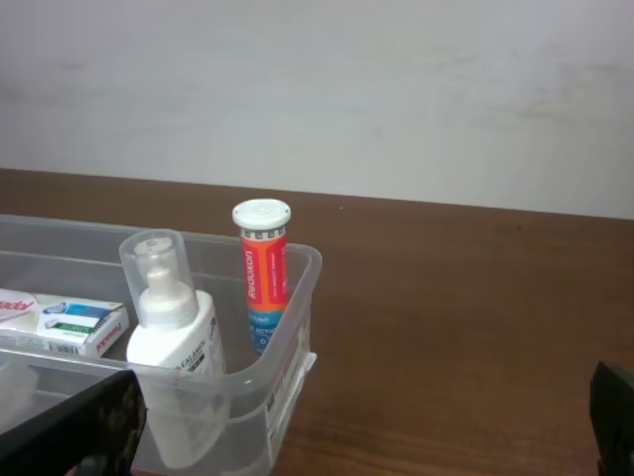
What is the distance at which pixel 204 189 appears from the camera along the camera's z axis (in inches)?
26.21

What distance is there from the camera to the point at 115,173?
0.729 m

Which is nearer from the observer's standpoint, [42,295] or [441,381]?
[441,381]

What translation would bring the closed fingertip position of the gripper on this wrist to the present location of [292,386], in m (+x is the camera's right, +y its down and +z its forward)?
(-0.023, 0.063, 0.189)

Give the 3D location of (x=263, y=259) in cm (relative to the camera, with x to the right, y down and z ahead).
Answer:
(-3.1, 1.3, 26.1)

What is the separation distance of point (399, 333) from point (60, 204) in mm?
525

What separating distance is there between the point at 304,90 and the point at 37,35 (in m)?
0.403

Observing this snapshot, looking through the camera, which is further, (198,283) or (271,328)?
(198,283)

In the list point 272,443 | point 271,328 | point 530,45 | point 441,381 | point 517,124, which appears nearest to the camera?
point 272,443

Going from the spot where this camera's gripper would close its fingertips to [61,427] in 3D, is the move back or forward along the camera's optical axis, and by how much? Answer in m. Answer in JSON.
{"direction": "back", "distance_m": 0.021}

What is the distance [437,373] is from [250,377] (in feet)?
0.569

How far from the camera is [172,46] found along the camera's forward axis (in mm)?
611

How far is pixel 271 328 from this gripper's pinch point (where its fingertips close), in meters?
0.197

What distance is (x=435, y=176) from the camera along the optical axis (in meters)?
0.605

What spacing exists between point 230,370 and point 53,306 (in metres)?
0.158

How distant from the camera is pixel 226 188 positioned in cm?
66.9

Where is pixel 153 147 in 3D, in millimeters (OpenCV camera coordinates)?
(-253, -141, 689)

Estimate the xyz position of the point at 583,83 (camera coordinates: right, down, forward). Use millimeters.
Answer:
(333, -192, 506)

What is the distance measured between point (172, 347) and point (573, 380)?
287 millimetres

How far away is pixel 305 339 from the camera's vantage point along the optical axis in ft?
1.019

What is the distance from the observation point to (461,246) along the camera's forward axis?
1.623 feet

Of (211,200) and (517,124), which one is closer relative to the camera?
(517,124)

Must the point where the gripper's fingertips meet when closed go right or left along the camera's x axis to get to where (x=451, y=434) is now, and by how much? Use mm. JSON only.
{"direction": "right", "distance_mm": 82}

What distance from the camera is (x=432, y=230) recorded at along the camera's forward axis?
53.1cm

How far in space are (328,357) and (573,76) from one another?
0.459 metres

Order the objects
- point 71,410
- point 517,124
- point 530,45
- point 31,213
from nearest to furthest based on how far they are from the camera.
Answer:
point 71,410 < point 530,45 < point 517,124 < point 31,213

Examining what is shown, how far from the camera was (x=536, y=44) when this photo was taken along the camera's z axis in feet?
1.643
